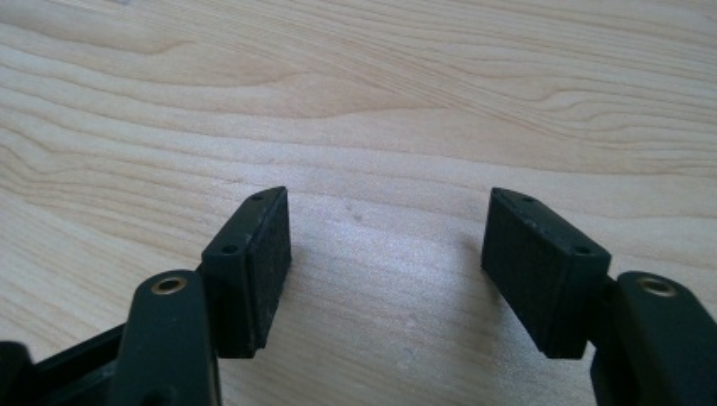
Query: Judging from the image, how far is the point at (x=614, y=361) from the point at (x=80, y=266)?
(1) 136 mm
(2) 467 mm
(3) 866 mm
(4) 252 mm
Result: 1
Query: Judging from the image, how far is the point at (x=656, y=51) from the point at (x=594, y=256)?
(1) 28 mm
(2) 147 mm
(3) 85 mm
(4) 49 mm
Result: 2
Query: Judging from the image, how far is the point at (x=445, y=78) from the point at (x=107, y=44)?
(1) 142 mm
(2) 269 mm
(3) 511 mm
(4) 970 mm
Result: 1
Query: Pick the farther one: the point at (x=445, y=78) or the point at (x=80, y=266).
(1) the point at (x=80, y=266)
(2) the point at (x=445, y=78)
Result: 2
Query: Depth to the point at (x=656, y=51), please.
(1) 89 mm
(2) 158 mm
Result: 2
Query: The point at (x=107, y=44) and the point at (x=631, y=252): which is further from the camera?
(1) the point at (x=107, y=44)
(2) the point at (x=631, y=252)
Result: 1
